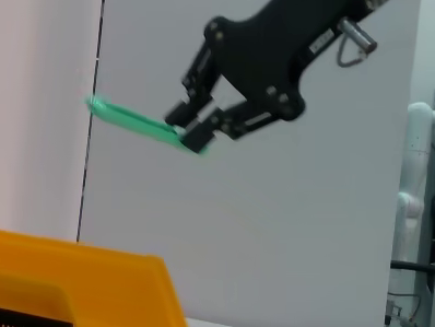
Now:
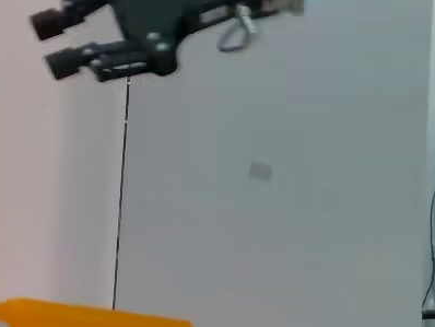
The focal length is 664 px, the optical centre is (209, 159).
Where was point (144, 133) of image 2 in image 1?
[118, 64]
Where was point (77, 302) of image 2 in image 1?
[40, 235]
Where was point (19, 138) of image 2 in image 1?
out of view
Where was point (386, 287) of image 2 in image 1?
[357, 234]
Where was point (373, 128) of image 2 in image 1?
[357, 71]
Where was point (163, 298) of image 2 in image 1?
[129, 235]
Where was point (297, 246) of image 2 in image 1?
[271, 189]
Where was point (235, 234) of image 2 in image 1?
[208, 174]
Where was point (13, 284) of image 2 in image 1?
out of view
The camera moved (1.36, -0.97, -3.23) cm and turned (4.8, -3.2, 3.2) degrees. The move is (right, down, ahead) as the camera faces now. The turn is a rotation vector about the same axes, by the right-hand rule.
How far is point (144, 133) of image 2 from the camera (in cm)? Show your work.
In image 1: (118, 64)
Lens distortion: small
With the camera's turn undone = (118, 64) rotated by (-4.8, 3.2, -3.2) degrees = (153, 125)
Shift in x = 153 - 144 = 9 px, too small to triangulate
Estimated depth ≈ 88.9 cm
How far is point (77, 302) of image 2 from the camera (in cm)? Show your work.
In image 1: (40, 235)
Lens distortion: small
With the camera's turn undone = (40, 235) rotated by (-4.8, 3.2, -3.2) degrees = (83, 299)
Shift in x = 83 - 77 = 6 px, too small to triangulate
Estimated depth ≈ 82.6 cm
